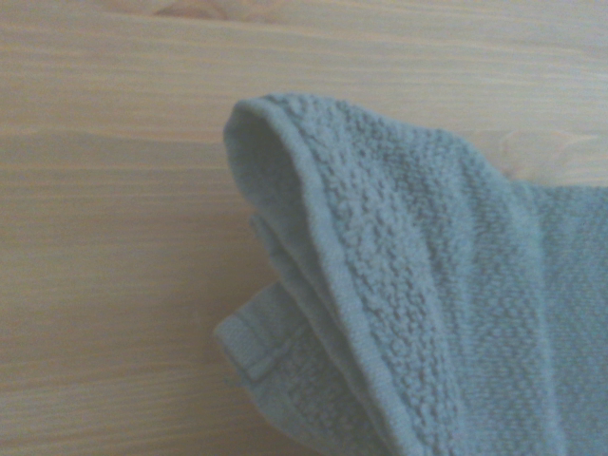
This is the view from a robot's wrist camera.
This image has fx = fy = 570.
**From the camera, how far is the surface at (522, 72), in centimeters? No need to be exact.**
29

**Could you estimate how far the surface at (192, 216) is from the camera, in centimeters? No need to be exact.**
23

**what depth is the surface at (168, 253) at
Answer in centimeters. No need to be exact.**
23

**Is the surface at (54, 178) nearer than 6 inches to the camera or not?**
Nope.

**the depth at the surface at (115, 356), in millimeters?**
216

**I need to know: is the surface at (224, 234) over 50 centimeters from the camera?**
Nope.

